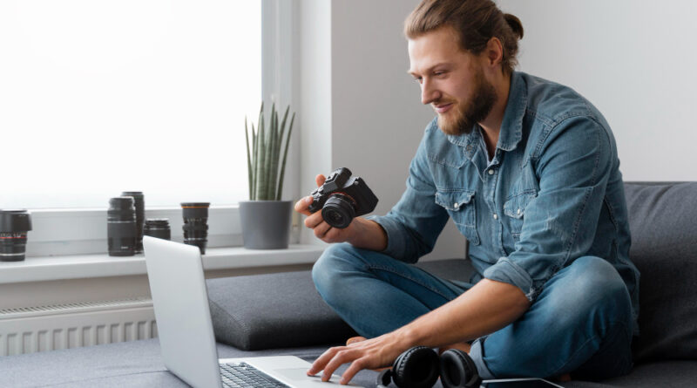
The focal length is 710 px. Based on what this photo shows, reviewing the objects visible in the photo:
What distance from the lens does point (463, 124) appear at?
5.30ft

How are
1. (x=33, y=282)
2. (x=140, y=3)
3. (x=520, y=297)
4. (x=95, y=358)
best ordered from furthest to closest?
(x=140, y=3)
(x=33, y=282)
(x=95, y=358)
(x=520, y=297)

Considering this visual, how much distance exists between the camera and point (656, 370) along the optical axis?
1504mm

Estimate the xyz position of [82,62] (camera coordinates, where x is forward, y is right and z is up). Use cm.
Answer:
(228, -86, 42)

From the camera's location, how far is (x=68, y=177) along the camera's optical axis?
227 cm

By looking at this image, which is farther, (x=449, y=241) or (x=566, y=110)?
(x=449, y=241)

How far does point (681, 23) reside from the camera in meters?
2.01

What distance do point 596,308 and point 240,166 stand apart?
161cm

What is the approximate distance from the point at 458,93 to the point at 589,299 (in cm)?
56

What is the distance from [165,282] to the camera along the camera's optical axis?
1.28 m

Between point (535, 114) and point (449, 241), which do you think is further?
point (449, 241)

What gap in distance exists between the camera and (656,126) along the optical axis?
2.10m

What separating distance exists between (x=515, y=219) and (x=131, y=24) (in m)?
1.48

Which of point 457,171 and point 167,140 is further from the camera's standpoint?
point 167,140

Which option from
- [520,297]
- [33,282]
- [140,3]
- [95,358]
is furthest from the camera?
[140,3]

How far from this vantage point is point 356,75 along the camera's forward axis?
2.56m

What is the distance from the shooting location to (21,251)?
2.04 meters

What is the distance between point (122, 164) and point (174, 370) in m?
1.12

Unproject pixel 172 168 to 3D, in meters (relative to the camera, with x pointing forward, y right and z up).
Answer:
(2.46, -0.61, 0.09)

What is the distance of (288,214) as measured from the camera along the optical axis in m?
2.45

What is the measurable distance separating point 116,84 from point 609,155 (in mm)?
1612

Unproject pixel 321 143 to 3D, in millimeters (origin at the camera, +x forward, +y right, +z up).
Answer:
(2572, -97, 184)

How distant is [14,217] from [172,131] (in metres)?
0.64
